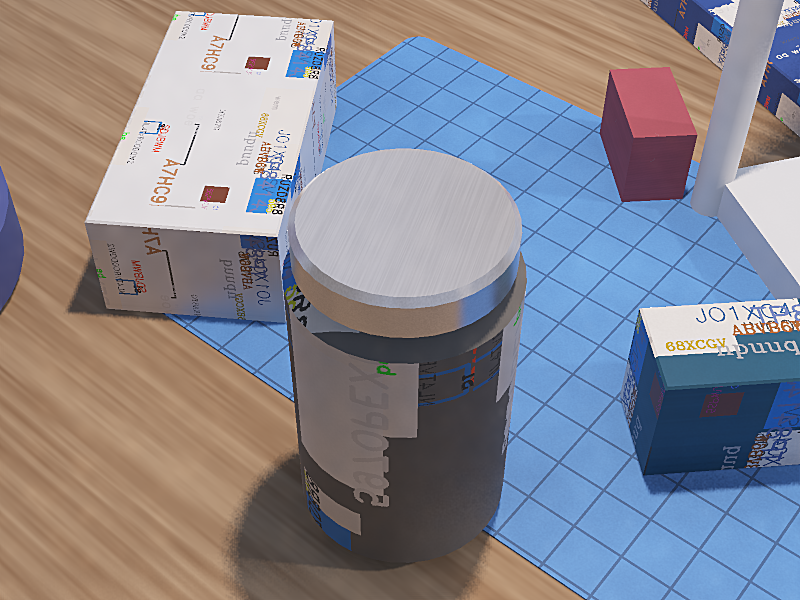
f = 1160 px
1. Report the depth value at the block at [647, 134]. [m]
Around 0.48 metres.
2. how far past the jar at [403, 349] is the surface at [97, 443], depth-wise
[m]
I'd say 0.11 metres.
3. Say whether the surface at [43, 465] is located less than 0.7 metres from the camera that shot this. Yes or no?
yes
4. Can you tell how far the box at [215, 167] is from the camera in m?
Close to 0.44 metres.
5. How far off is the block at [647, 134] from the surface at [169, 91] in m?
0.20 metres
